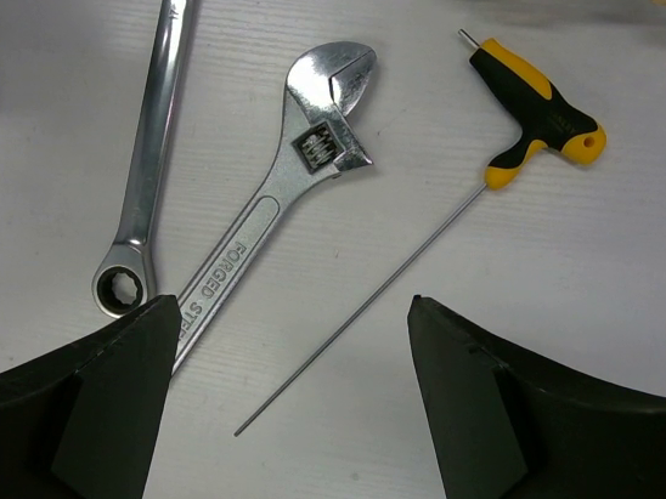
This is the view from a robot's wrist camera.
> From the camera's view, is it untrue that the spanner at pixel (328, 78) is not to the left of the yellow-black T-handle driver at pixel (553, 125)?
yes
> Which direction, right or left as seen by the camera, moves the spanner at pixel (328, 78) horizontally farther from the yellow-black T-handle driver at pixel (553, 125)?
left
